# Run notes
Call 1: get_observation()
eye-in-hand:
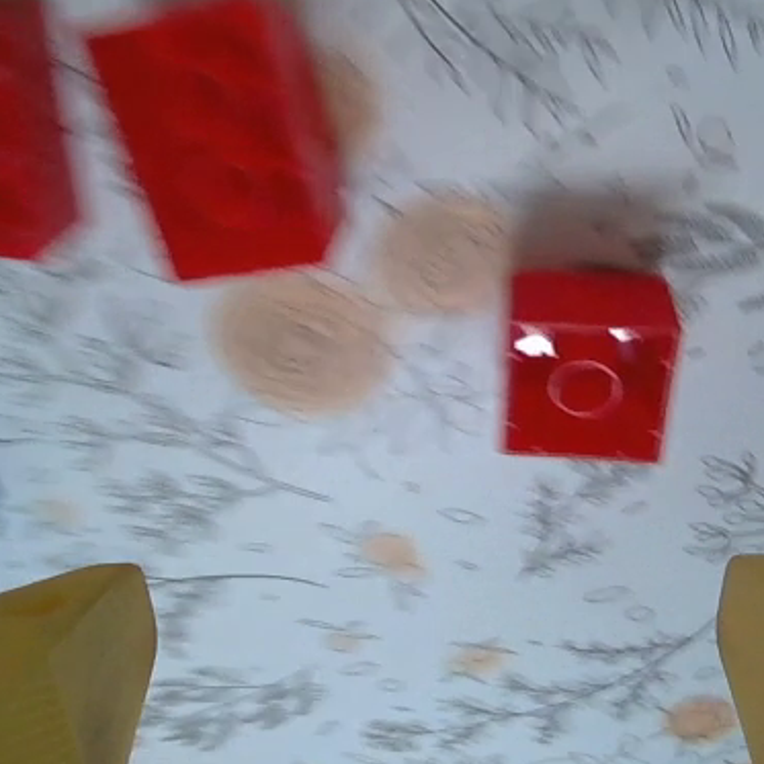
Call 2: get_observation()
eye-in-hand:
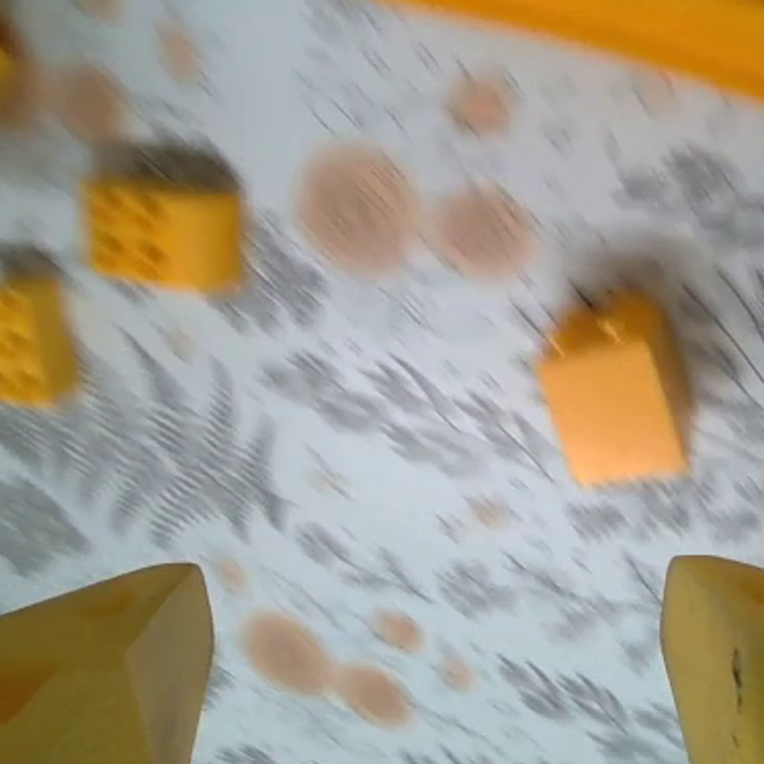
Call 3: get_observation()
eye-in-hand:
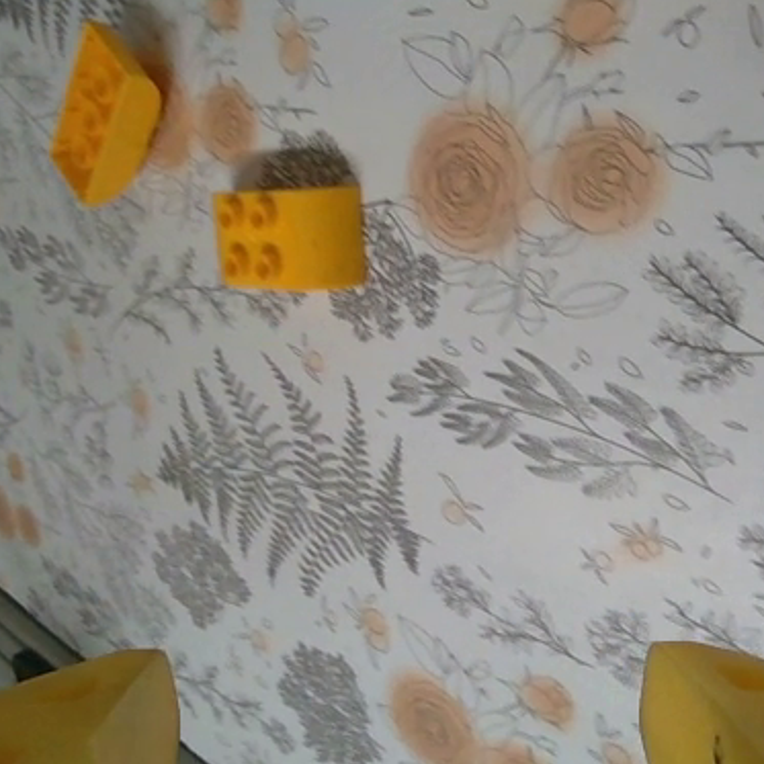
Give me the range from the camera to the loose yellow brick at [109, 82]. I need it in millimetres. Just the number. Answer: 292
